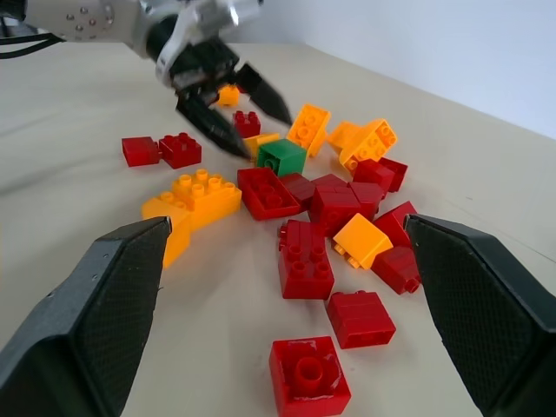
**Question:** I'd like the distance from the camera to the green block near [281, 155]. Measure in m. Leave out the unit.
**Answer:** 0.312

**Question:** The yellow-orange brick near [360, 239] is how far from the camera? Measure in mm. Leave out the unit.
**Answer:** 250

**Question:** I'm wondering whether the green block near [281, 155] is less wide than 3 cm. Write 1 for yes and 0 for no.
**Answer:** 0

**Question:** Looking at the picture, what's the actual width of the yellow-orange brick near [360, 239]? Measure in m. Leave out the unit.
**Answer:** 0.031

